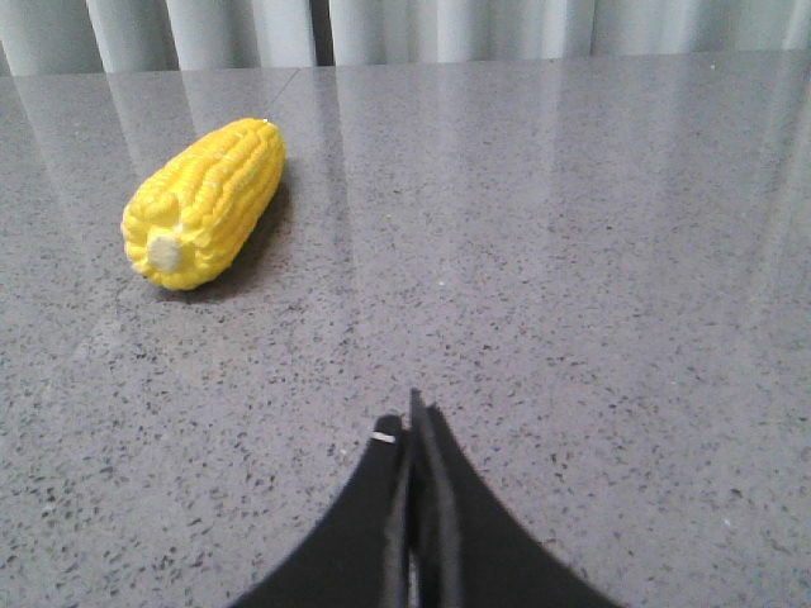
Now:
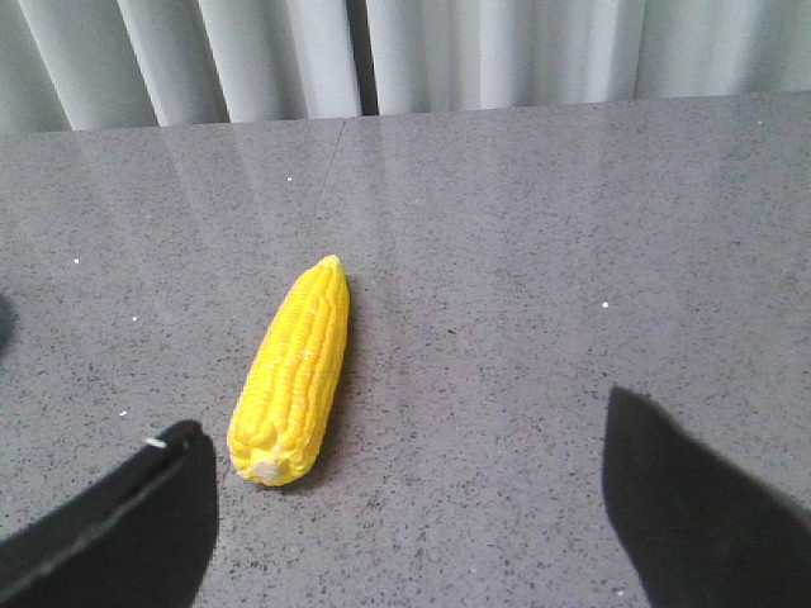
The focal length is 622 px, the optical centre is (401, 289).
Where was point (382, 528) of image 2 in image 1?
[302, 325]
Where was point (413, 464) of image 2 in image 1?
[345, 279]
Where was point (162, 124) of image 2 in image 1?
[108, 71]
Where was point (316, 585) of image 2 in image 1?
[215, 370]
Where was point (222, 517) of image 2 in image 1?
[109, 321]
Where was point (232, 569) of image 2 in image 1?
[112, 360]
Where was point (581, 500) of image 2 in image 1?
[535, 300]
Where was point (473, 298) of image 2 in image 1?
[422, 170]
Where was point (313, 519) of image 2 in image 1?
[221, 321]
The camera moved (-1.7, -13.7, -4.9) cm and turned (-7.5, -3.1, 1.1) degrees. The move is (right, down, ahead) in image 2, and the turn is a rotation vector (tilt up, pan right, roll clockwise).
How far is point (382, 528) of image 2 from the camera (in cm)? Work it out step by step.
Same point in image 1: (302, 325)
Lens distortion: small
Corrected for the turn = (302, 325) rotated by (7.5, 3.1, -1.1) degrees = (336, 245)
Parallax in y = 245 - 528 = -283 px
Pixels from centre = 245 - 289 = -44 px
Depth = (focal length · move down - pixels from centre · move ahead) / parallax = (622 · (-13.7) - (-44) · (-4.9)) / (-283) = (-8521.4 - 215.6) / (-283) = -8737 / (-283) = 30.9 cm
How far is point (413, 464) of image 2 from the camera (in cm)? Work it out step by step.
Same point in image 1: (345, 279)
Lens distortion: small
Corrected for the turn = (345, 279) rotated by (7.5, 3.1, -1.1) degrees = (377, 198)
Parallax in y = 198 - 464 = -266 px
Pixels from centre = 198 - 289 = -91 px
Depth = (focal length · move down - pixels from centre · move ahead) / parallax = (622 · (-13.7) - (-91) · (-4.9)) / (-266) = (-8521.4 - 445.9) / (-266) = -8967.3 / (-266) = 33.7 cm
